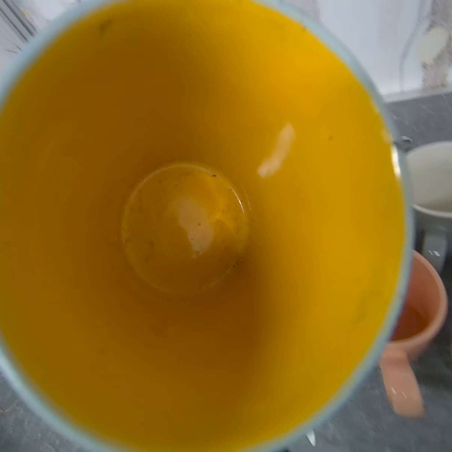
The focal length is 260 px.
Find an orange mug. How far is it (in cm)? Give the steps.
Position in the image: (409, 344)
Edges: (395, 412), (429, 263)
Apparent size = sqrt((429 - 395)^2 + (412 - 263)^2) = 153 px
Actual size ≈ 10.7 cm
Depth = focal length * actual size / apparent size = 260 * 10.7 / 153 = 18.2 cm
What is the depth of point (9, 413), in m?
0.438
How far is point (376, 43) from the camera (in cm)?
42.6
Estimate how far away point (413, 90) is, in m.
0.451
